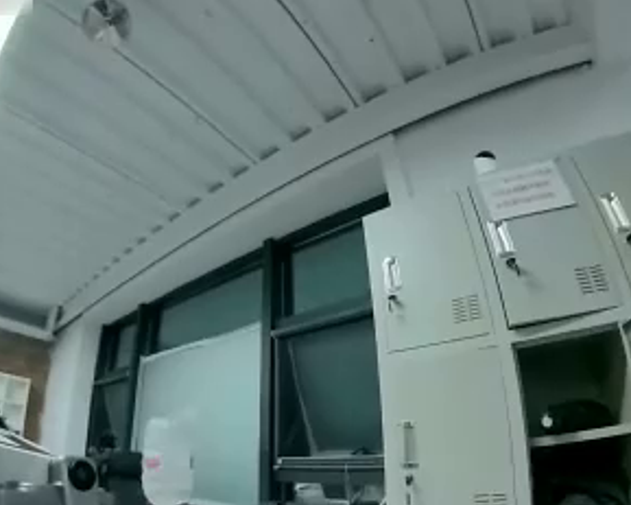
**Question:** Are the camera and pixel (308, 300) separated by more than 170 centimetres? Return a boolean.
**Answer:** true

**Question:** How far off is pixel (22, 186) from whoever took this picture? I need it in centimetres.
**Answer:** Roughly 196.2 centimetres.

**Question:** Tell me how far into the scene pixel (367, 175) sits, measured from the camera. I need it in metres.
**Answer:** Its depth is about 1.959 metres.

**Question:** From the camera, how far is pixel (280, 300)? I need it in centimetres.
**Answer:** Somewhere near 214.9 centimetres.

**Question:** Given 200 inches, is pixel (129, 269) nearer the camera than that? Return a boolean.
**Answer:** true

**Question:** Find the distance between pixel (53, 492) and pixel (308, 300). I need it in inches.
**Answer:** ~79.4 inches

